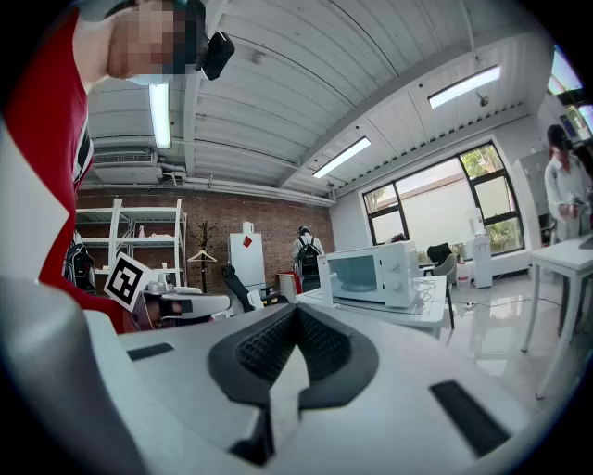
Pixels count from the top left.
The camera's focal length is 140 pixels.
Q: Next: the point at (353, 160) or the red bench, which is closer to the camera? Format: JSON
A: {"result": null}
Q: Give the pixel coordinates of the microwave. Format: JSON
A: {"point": [375, 274]}
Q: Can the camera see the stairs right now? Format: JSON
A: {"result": false}
